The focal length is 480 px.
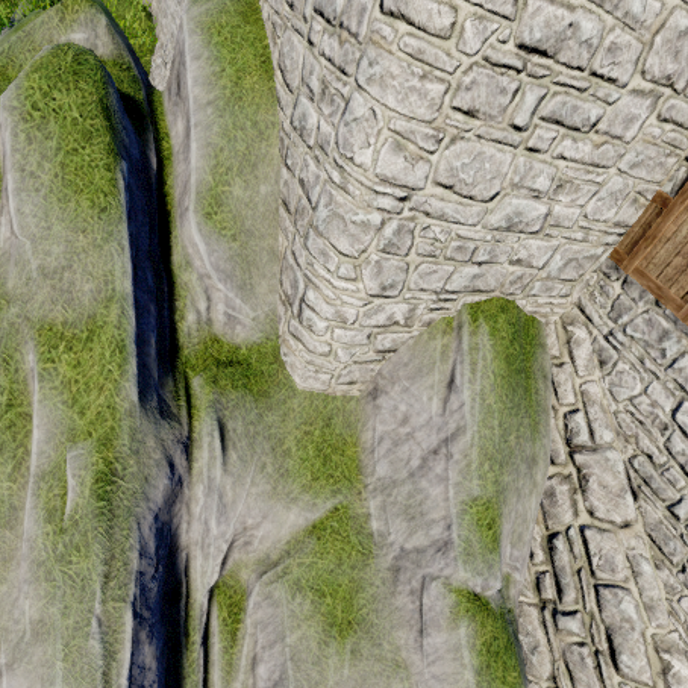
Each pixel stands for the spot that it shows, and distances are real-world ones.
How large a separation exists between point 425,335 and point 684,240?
332 cm

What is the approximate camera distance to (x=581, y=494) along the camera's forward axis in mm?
6847

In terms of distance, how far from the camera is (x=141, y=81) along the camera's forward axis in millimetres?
7531

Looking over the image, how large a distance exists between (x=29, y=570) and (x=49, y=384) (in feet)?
5.91

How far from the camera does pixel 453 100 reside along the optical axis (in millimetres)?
4314

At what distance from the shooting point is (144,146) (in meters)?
6.55

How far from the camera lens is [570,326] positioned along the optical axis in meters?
7.19

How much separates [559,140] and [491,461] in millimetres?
3721

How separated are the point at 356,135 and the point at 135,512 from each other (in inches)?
173

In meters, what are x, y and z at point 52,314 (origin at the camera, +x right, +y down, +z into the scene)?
(-3.03, -0.30, 5.15)

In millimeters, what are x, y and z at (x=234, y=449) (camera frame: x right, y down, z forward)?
(-1390, 1354, 6175)

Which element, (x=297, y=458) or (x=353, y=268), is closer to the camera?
(x=353, y=268)

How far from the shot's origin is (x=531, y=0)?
3945 mm

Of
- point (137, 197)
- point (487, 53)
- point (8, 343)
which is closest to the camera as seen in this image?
point (487, 53)

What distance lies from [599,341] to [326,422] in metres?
4.06

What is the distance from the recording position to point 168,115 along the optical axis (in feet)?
24.0

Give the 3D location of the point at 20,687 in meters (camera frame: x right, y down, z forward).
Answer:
(-3.07, 3.27, 4.58)

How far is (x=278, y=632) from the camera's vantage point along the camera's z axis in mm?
6251

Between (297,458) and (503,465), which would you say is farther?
(297,458)

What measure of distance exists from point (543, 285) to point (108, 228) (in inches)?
215

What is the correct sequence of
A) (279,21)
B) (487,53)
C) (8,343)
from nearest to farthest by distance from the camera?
(487,53) → (8,343) → (279,21)

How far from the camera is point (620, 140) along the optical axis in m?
5.29

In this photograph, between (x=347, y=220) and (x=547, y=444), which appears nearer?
(x=347, y=220)
